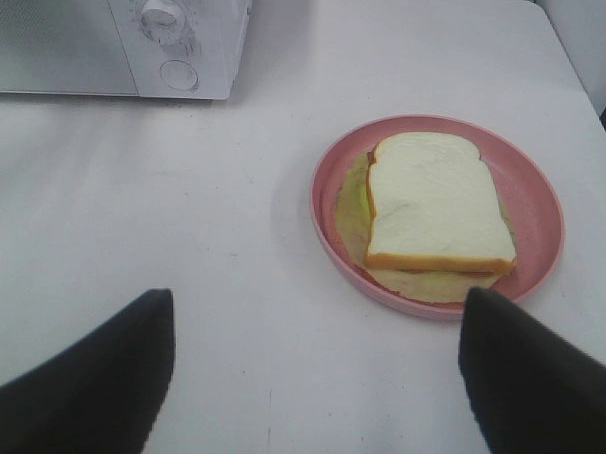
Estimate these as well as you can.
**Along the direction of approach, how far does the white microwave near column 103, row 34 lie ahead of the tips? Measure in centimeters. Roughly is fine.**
Roughly 39 cm.

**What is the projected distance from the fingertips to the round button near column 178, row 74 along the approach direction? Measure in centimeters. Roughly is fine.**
Roughly 41 cm.

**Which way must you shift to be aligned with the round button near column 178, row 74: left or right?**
Left.

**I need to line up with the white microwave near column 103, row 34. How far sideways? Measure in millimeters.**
Left by 190 mm.

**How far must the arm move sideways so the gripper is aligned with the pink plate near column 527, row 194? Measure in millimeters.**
Right by 194 mm.

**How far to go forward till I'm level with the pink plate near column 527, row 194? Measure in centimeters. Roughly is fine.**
Roughly 32 cm.

